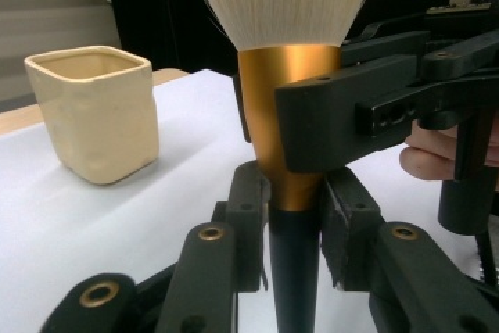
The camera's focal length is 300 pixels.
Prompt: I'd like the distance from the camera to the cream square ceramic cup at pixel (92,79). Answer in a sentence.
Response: The depth of the cream square ceramic cup at pixel (92,79) is 23cm.

